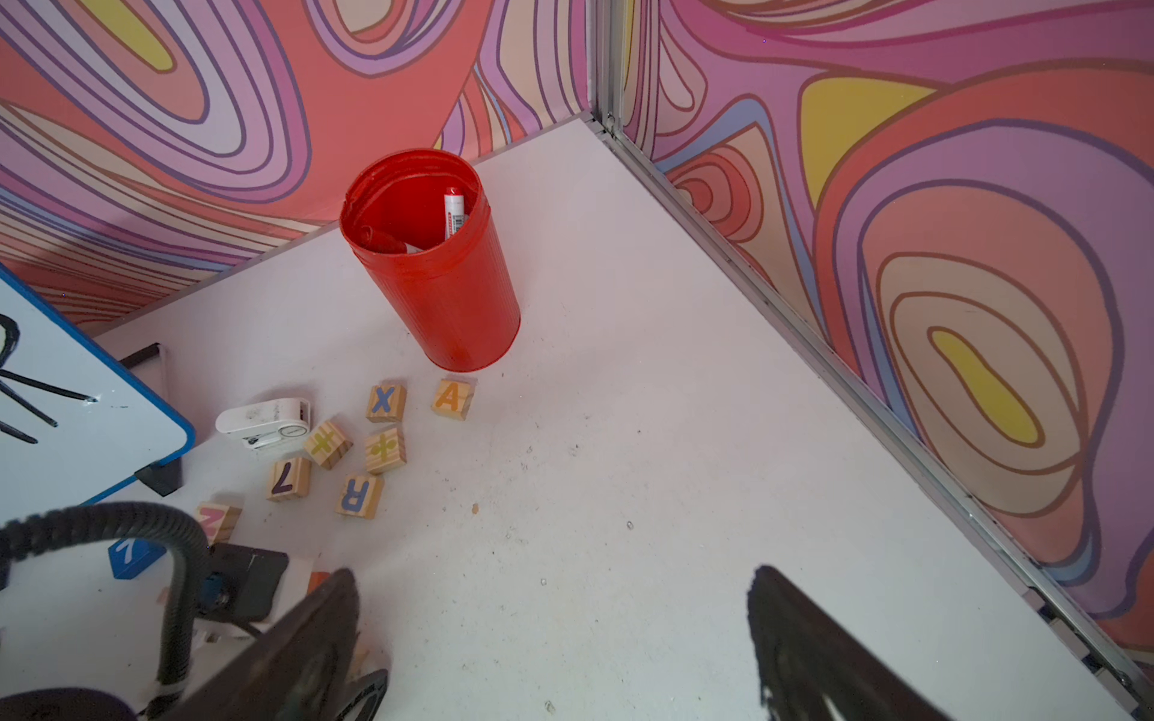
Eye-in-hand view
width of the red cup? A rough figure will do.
10cm.

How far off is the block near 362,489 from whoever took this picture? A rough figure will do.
34cm.

